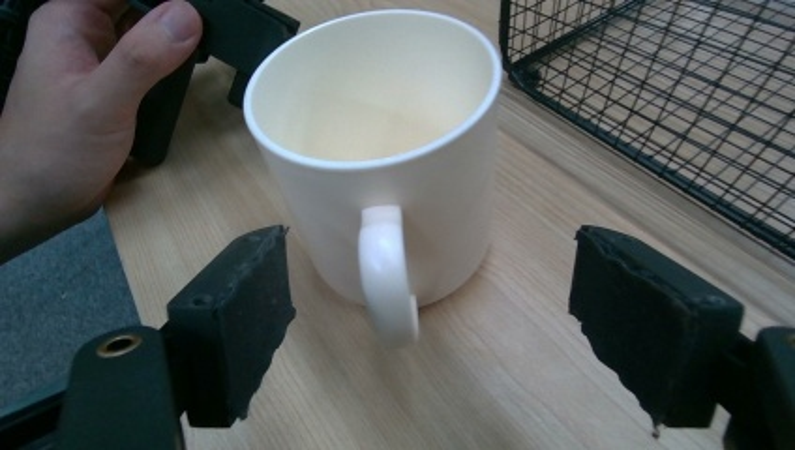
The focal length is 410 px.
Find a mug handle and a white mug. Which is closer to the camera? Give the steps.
Mug handle: at (390, 297), depth ≈ 10.0 cm
White mug: at (372, 100), depth ≈ 17.2 cm
Comparison: 10.0 < 17.2
Closer: mug handle
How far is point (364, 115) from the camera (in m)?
0.175
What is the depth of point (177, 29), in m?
0.183
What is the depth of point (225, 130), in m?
0.268
